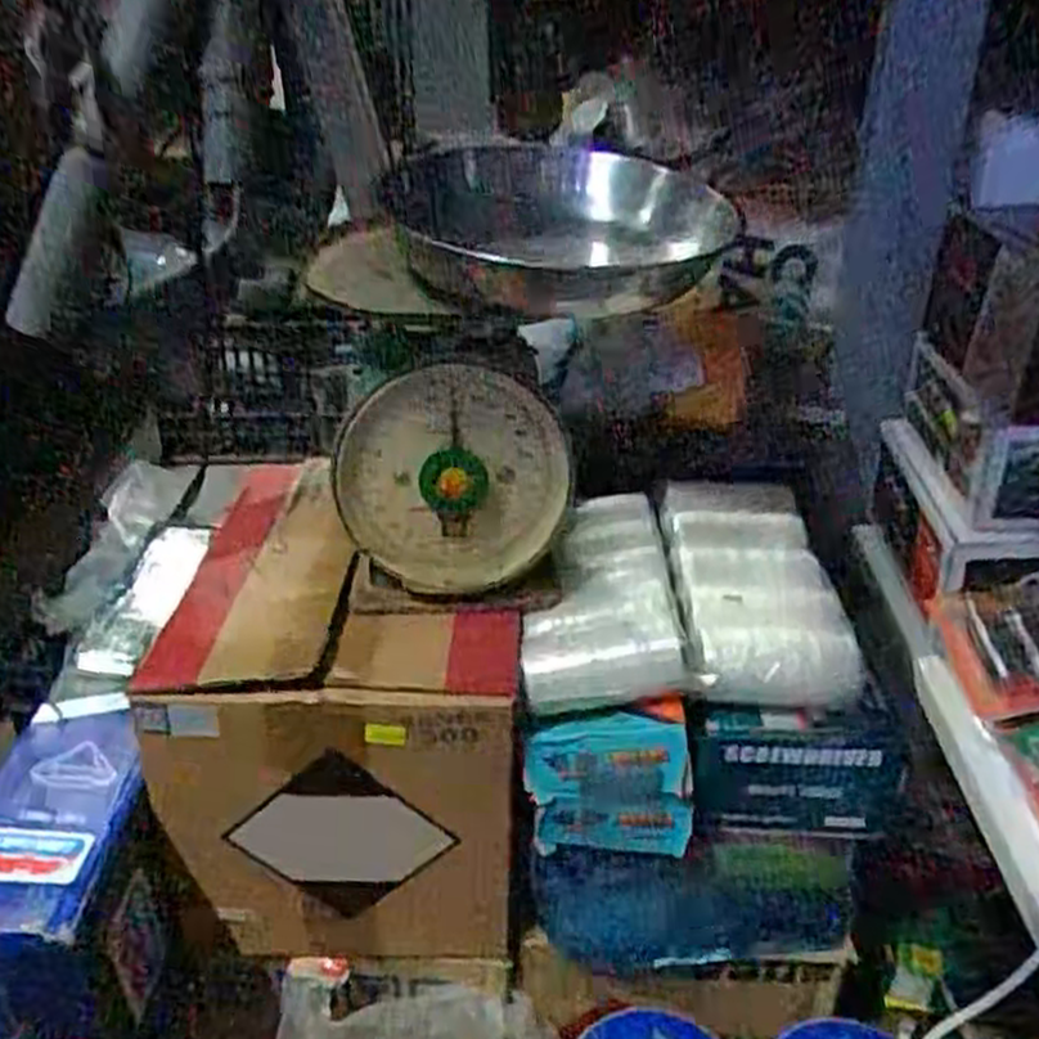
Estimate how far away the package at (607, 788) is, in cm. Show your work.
Edge pixels: (522, 779), (693, 779)
Physical span ≈ 9.9 cm
Span in pixels = 693 - 522 = 171 px
Focal length ≈ 1000 px
Depth = focal length × physical span / span in pixels = 1000 × 9.9 / 171 = 57.9 cm
